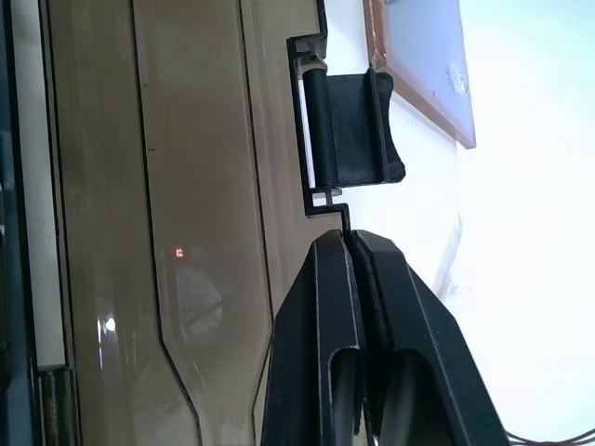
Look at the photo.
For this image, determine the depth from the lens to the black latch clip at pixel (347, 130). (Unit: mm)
About 102 mm.
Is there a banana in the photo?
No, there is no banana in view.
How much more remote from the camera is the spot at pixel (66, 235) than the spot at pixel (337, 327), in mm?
About 45 mm.
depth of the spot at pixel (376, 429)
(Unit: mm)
About 65 mm.
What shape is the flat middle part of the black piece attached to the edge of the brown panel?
It is roughly rectangular.
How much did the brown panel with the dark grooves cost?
The photo can't show what the brown panel cost.
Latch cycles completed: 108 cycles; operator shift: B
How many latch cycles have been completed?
108 cycles
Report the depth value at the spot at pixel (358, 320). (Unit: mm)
About 64 mm.
